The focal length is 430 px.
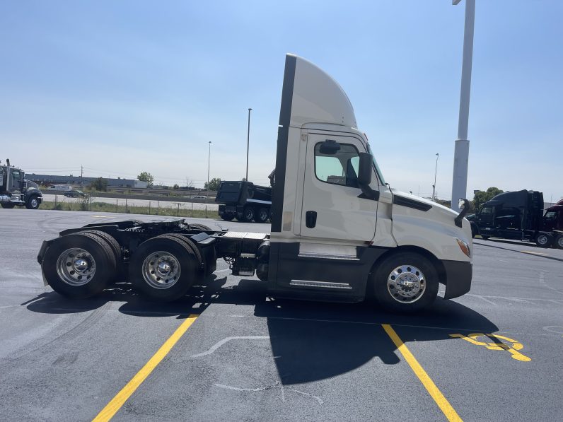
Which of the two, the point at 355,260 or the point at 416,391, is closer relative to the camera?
the point at 416,391

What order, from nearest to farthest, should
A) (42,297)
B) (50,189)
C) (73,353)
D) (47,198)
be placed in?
(73,353) → (42,297) → (47,198) → (50,189)

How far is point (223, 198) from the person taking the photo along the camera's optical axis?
89.6 ft

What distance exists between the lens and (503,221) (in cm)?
2520

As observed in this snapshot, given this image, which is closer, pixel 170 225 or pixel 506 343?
pixel 506 343

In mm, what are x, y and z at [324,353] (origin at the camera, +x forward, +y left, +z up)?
(4910, -498, -1635)

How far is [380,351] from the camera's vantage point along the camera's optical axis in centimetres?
507

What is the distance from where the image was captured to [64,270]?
6863mm

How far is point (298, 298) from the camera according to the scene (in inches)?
262

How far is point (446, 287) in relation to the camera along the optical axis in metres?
6.69

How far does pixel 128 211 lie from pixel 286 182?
28.2 m

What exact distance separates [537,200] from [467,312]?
21341 mm

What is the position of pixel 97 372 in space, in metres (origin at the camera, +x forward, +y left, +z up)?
(4.19, 1.80, -1.58)

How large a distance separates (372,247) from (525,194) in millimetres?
22303

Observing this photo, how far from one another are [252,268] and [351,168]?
2378 millimetres

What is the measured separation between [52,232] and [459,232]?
1415 cm

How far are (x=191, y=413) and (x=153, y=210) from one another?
3189 cm

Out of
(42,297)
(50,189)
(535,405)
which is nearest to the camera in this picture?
(535,405)

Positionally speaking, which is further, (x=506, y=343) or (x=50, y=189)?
(x=50, y=189)

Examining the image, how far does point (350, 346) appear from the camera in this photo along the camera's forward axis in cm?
521

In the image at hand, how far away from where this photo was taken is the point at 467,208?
6.63 m

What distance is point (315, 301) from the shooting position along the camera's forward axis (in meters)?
7.39

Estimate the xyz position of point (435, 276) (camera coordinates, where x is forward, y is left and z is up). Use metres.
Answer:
(6.50, -2.33, -1.00)
